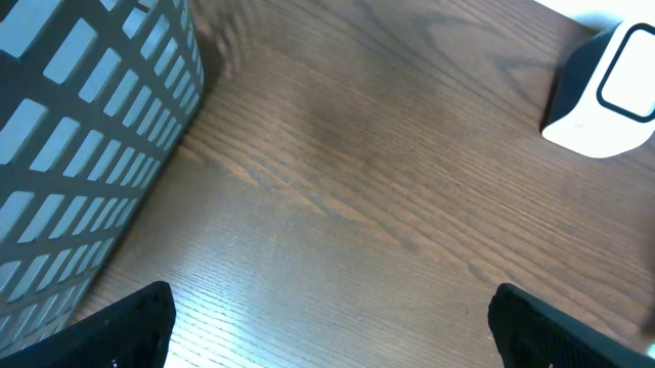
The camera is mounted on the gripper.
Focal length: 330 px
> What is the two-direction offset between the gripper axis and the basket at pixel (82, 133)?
left by 11.6 cm and up by 2.6 cm
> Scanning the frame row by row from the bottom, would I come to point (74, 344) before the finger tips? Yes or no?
yes
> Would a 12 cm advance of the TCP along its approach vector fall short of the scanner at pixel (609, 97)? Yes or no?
yes
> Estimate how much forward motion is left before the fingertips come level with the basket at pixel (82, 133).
7.9 cm
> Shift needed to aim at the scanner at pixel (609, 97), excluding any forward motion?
right by 27.9 cm and up by 0.6 cm
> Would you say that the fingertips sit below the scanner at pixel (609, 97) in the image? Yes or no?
yes
